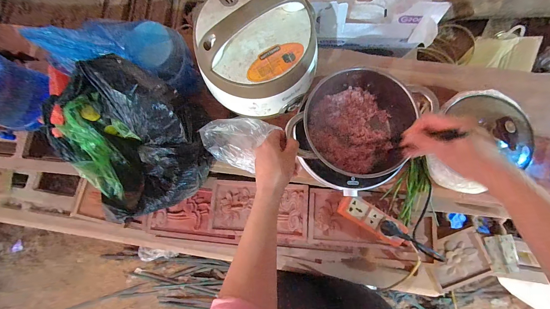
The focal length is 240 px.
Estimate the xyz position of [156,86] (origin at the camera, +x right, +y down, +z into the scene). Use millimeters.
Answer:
(-240, -137, 483)

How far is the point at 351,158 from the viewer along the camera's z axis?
51.0cm

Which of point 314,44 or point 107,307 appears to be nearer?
point 314,44

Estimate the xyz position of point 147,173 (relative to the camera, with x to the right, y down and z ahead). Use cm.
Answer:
(-29.2, 4.3, 54.9)

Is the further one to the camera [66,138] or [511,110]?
[511,110]

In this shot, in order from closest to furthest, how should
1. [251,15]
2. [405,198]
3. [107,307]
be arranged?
[251,15] → [405,198] → [107,307]

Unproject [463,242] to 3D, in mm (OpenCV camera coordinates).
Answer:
(542, 254, 688)

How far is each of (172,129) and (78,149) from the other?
0.610ft

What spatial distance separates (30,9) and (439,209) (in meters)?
1.66

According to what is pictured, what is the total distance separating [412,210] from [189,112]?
589mm

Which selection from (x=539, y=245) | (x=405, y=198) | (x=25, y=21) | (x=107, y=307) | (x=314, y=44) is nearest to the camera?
(x=539, y=245)

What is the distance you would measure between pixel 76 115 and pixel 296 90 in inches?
16.88

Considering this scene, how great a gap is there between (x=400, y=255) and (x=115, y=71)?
0.76m

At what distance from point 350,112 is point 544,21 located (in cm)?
170.3

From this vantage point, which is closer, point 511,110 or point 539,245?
point 539,245

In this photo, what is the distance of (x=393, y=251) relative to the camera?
2.049 feet

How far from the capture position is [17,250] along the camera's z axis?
1.36 metres

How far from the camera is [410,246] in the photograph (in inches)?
22.42

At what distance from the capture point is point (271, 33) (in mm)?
431

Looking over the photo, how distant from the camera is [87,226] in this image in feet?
2.73

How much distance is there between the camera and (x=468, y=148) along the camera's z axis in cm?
31.6

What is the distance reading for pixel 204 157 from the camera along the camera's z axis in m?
0.59

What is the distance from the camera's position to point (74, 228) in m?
0.88
